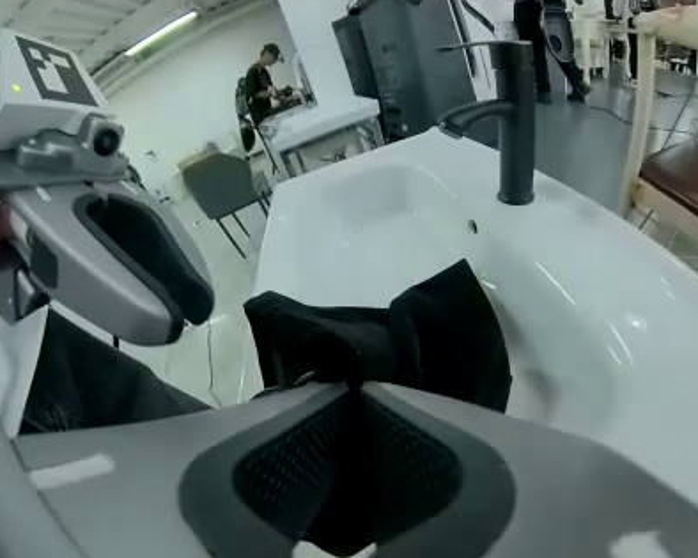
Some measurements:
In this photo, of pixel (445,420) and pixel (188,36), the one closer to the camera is pixel (445,420).
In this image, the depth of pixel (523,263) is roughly 9.7 in.
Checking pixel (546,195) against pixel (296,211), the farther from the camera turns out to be pixel (296,211).
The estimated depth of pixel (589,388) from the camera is 6.4 in.
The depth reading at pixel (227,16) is 105.3 in.
